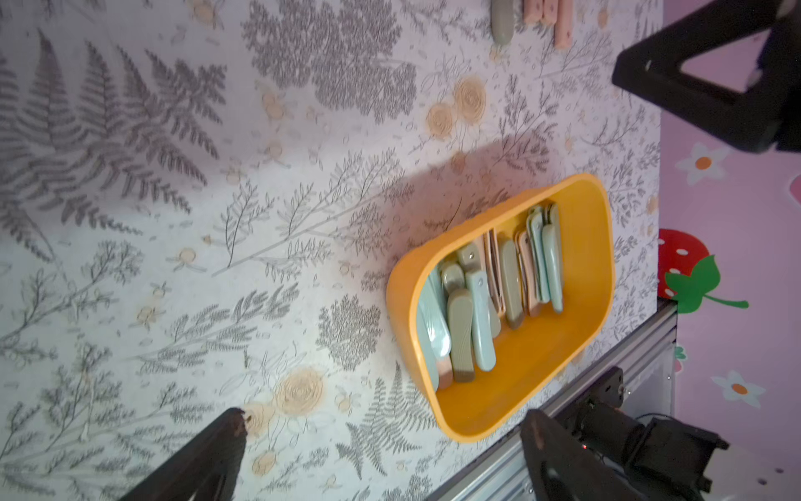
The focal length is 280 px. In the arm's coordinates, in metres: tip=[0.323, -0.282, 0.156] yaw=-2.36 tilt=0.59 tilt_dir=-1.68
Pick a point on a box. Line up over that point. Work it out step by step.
Box: pixel (564, 347)
Where the gripper would land: (306, 308)
Offset right in the picture ~ 0.249 m
Offset up in the picture ~ -0.058 m
Picture right, in the arm's axes = (cos(yaw), sin(yaw)) = (cos(-2.36), sin(-2.36)) = (-0.710, -0.704)
Picture up, in the arm's axes = (-sin(yaw), cos(yaw)) = (0.704, -0.710)
Move = offset right * picture right + offset up * picture up = 0.249 * (-0.710, -0.704) + (-0.058) * (0.704, -0.710) = (-0.218, -0.134) m
Goal = tip + move = (0.323, -0.282) + (-0.218, -0.134) = (0.105, -0.416) m
Length of the move = sqrt((-0.218)**2 + (-0.134)**2) = 0.256 m
Lined up before the move (within 0.02 m)? 0.256 >= 0.02, so no
